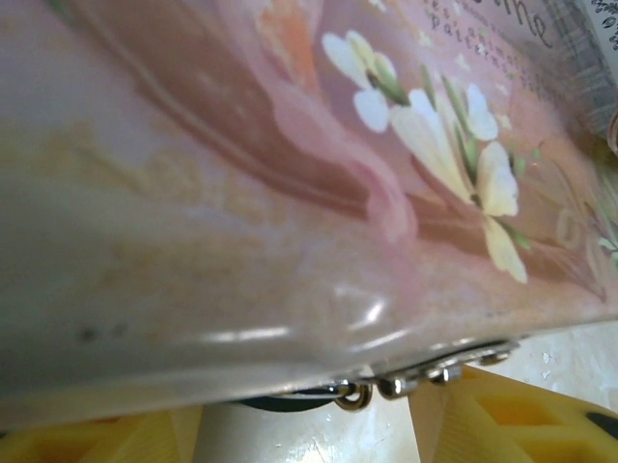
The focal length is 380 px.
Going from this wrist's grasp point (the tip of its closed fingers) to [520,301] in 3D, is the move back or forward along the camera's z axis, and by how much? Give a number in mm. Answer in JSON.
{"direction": "back", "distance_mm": 48}

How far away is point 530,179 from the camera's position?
0.060m

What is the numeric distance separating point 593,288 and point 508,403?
0.027 m

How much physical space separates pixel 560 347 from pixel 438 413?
0.704ft

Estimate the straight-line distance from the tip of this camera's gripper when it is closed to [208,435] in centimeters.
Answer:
3.3

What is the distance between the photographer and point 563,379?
0.742 ft

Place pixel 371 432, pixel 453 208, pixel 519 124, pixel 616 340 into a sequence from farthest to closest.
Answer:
pixel 616 340 → pixel 371 432 → pixel 519 124 → pixel 453 208

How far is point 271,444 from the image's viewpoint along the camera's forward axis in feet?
0.358

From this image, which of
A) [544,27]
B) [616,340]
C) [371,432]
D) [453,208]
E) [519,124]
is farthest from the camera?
[616,340]

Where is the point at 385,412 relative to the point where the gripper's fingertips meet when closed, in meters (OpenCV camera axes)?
(0.030, 0.031, 0.044)

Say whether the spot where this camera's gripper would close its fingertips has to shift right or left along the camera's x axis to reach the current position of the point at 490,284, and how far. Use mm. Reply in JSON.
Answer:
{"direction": "right", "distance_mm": 20}

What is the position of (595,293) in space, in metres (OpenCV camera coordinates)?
(0.048, 0.010, 0.061)

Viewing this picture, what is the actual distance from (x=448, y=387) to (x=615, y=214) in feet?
0.175

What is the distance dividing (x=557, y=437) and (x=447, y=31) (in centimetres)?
6.6

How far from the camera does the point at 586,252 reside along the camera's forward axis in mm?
64

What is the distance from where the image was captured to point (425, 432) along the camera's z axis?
0.271 ft

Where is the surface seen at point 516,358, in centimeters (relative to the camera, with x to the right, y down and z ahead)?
(11.5, 6.6, 20.2)

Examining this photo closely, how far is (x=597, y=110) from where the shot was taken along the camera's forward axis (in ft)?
0.318

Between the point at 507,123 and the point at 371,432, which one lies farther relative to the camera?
the point at 371,432

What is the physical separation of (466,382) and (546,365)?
0.614ft

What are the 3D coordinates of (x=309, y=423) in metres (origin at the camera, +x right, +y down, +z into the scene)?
(0.002, 0.059, 0.118)

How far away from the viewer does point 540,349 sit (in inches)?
8.69

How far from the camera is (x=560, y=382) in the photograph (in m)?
0.223

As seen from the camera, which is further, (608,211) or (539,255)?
(608,211)

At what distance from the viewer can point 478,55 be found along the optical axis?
6.4cm

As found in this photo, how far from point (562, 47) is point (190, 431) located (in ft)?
0.439
